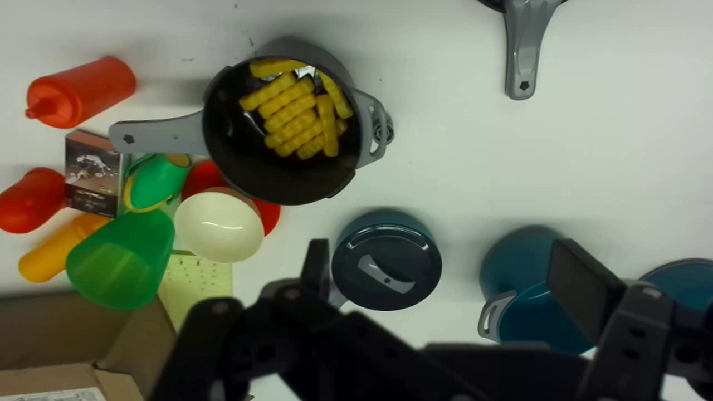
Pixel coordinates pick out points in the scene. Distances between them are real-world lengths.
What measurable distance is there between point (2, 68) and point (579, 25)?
48.3cm

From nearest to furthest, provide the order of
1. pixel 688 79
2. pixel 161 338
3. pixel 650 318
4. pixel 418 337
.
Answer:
pixel 650 318
pixel 688 79
pixel 161 338
pixel 418 337

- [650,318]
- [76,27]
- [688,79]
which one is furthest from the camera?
[688,79]

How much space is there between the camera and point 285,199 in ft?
0.985

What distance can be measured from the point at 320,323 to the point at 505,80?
0.324 m

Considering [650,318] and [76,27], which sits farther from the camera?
[76,27]

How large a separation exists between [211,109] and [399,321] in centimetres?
33.7

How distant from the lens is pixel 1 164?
0.391 metres

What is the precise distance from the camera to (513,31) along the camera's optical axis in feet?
1.066

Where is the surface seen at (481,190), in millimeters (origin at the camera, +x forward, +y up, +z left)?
(411, 12, -123)

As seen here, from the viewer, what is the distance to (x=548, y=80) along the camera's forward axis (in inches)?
14.05

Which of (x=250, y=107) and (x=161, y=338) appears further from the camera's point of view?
(x=161, y=338)

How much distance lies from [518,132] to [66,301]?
0.513 m

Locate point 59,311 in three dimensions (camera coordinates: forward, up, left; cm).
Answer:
(44.5, -11.8, 32.5)

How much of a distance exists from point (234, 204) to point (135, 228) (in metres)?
0.090

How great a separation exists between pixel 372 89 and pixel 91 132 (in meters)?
0.261

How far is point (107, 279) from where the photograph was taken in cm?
35.5

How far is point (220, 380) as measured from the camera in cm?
8.8

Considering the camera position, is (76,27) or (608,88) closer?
(76,27)

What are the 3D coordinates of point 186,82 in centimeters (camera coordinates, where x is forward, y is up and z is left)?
(35.4, 10.4, 14.9)

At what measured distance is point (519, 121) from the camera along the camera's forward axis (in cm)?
37.5

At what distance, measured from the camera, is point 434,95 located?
1.189ft

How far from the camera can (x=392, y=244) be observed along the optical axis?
0.404m
